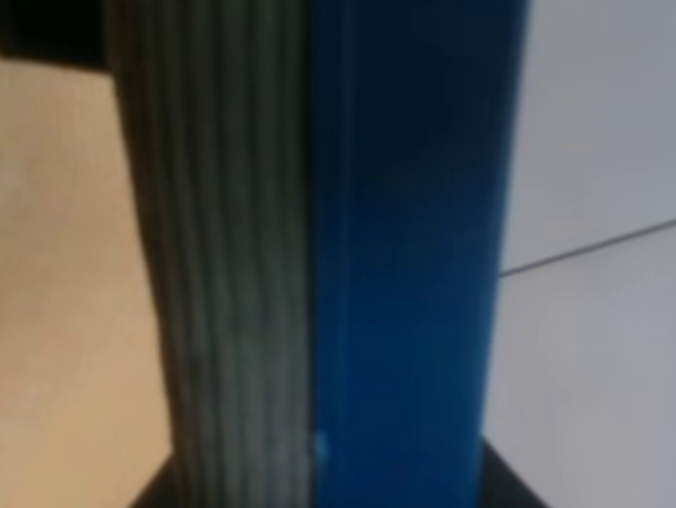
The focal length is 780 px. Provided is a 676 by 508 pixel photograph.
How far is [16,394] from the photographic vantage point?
375mm

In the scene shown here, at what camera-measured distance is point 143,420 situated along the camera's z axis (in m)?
0.422

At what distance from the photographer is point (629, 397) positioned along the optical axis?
1.930 feet

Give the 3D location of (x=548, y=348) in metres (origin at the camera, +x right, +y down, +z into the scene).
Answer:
(0.159, 0.071, 0.590)

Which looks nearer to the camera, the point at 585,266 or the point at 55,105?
the point at 55,105

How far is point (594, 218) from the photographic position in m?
0.548

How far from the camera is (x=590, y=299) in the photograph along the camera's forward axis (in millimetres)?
566

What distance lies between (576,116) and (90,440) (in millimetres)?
355

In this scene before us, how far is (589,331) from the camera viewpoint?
1.884ft

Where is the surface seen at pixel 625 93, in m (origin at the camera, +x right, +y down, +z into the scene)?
(0.183, -0.102, 0.499)

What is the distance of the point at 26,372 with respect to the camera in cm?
38.2

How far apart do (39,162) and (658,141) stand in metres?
0.375

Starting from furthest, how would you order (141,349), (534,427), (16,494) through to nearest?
(534,427)
(141,349)
(16,494)

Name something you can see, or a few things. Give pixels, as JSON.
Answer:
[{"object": "eraser", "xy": [408, 228]}]

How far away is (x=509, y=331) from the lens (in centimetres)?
59.9

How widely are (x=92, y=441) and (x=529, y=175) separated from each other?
1.107ft

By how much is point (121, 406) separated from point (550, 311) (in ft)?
1.049

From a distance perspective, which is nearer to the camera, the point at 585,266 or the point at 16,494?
the point at 16,494
